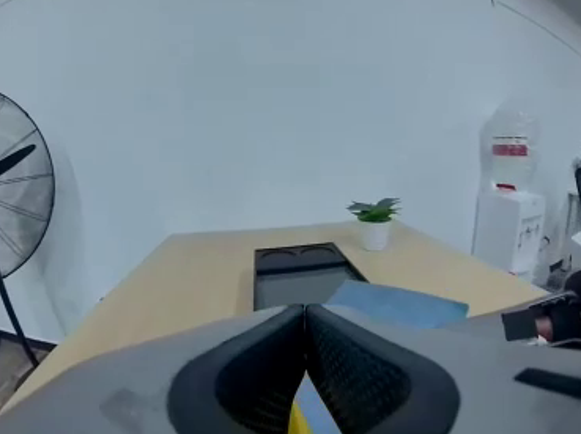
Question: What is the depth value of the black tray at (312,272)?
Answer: 46.9 cm

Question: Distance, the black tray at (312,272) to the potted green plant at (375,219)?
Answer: 31.1 cm

